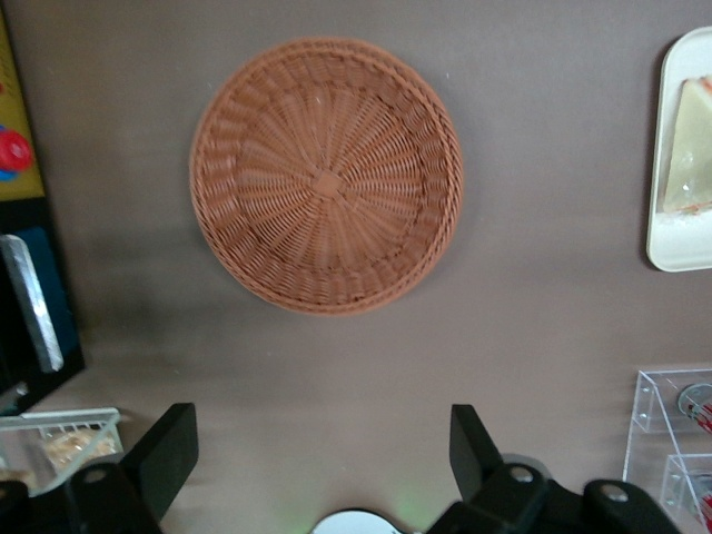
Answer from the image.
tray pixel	(x=669, y=250)
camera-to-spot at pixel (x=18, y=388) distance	44.7 cm
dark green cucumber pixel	dark green cucumber not found
